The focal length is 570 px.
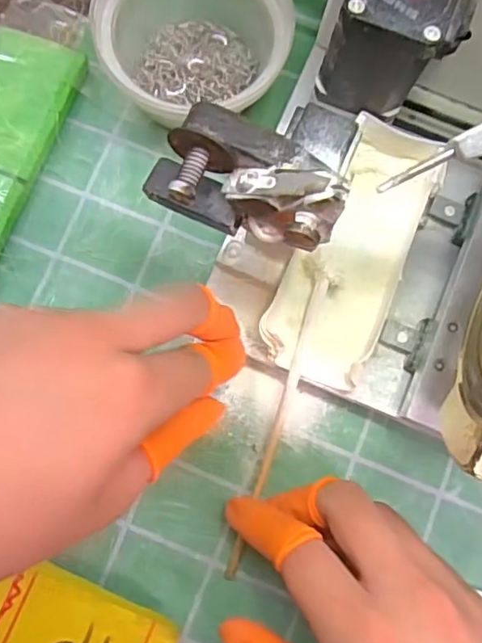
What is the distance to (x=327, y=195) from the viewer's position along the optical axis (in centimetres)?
16.7

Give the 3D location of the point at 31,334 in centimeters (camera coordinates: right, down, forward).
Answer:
(-6.7, 0.4, 17.7)

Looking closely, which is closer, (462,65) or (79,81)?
(462,65)

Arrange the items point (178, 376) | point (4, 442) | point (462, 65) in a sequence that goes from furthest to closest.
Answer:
point (462, 65) > point (178, 376) > point (4, 442)

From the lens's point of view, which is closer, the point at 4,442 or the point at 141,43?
the point at 4,442

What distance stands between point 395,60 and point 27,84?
0.199m

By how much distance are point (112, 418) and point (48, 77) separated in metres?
0.226

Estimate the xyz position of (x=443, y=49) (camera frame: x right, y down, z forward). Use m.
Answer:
(0.080, -0.108, 0.228)

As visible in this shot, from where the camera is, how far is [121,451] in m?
0.182

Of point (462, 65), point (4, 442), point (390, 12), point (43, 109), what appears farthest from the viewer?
point (43, 109)

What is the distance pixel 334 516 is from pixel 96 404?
0.121 metres

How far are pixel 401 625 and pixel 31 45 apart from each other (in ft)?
1.102

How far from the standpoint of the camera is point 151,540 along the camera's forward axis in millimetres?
286

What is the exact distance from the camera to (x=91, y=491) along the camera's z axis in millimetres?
178

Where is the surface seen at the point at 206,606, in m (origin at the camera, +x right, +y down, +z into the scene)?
(-0.017, 0.143, 0.282)

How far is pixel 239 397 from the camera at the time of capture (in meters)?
0.302

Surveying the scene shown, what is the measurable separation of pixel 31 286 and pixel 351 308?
17.0cm

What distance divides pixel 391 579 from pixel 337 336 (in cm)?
11.7

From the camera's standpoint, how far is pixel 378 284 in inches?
11.56

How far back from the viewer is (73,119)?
0.316m

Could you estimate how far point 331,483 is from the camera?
0.251m

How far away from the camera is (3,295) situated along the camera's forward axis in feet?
0.977
